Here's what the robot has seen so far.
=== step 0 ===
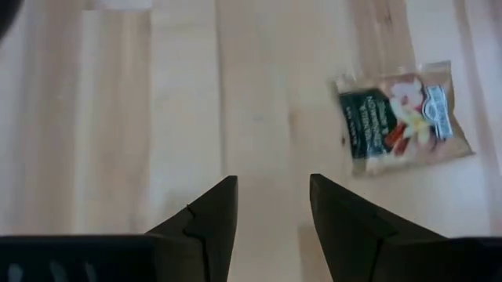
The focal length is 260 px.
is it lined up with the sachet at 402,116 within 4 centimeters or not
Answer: no
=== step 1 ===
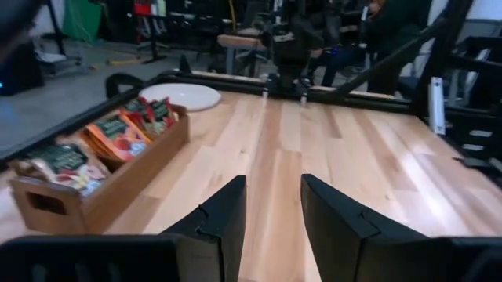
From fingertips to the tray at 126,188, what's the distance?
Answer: 25.0 centimeters
